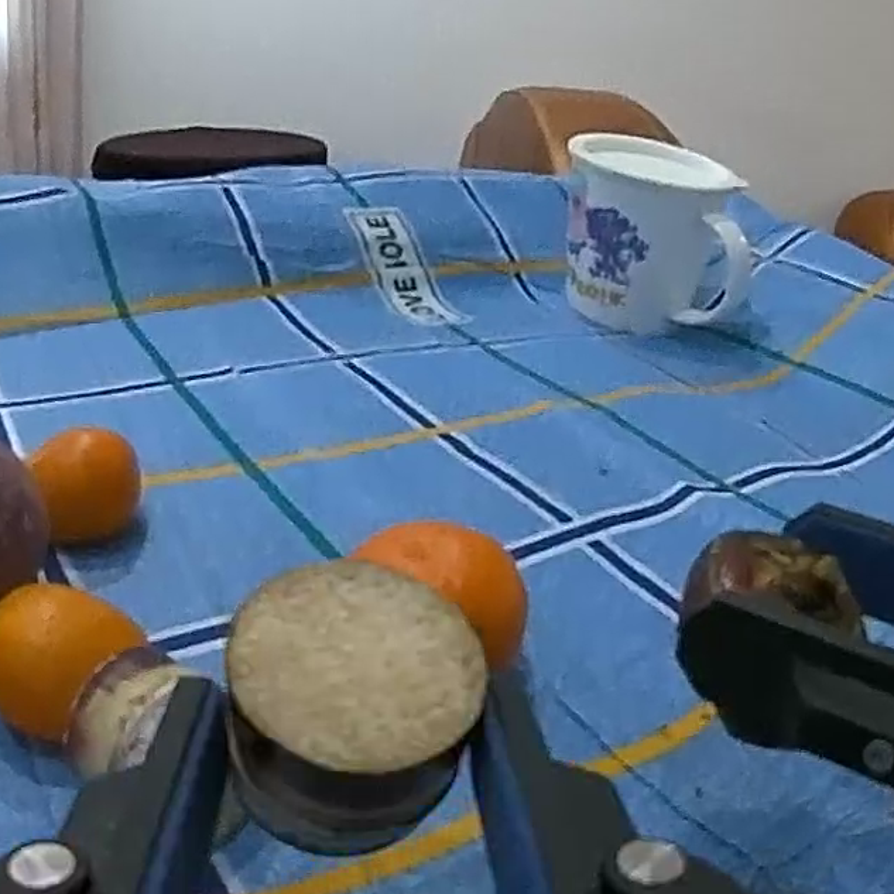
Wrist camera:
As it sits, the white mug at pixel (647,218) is 9.0 cm tall.
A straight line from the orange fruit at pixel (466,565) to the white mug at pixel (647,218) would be 30.5 cm long.
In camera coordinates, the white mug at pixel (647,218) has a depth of 42.4 cm.
